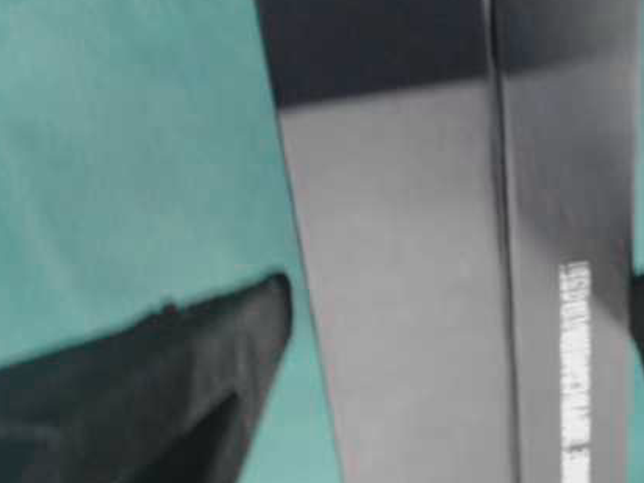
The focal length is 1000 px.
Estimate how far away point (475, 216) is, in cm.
15.0
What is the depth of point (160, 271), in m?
0.242
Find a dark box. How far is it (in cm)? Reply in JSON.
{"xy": [461, 247], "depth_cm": 15.2}
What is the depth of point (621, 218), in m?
0.154
